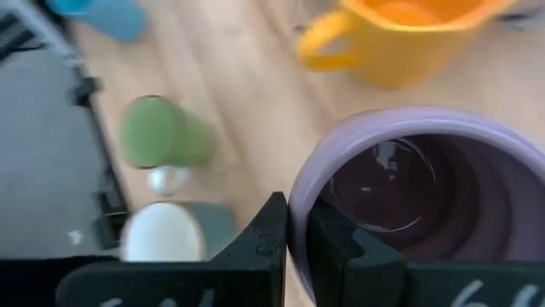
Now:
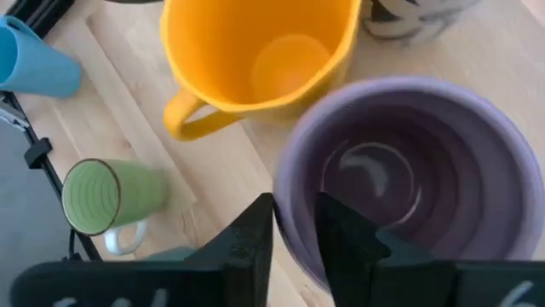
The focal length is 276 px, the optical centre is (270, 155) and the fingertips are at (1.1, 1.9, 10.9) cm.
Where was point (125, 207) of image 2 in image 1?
[178, 149]
